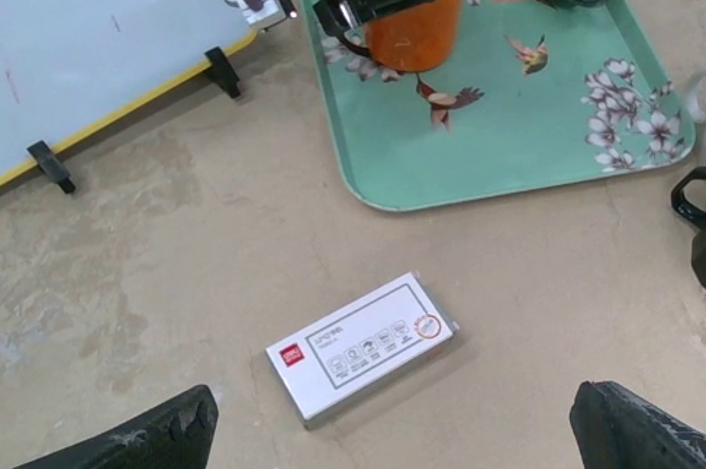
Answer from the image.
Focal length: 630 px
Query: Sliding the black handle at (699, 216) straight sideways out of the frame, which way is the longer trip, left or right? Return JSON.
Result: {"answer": "left"}
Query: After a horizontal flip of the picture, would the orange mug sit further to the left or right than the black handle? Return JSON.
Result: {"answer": "right"}
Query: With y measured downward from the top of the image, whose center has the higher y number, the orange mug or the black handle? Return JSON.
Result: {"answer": "the black handle"}
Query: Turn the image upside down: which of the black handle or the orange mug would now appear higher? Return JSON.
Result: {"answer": "the black handle"}
